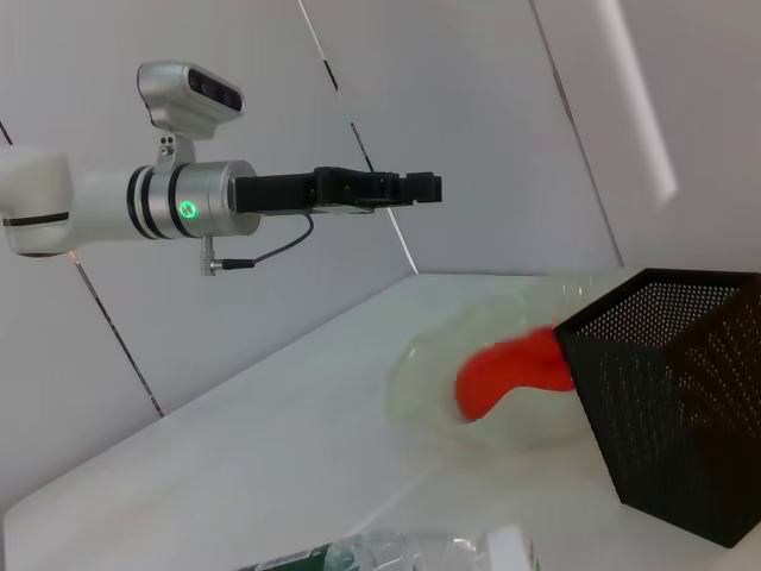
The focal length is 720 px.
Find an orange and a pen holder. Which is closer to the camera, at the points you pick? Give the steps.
Orange: at (507, 371), depth ≈ 52.2 cm
Pen holder: at (677, 416), depth ≈ 32.6 cm
Compare the depths: 32.6 < 52.2
Closer: pen holder
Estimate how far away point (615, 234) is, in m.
0.72
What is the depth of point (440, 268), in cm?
102.6
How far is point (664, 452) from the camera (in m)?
0.35
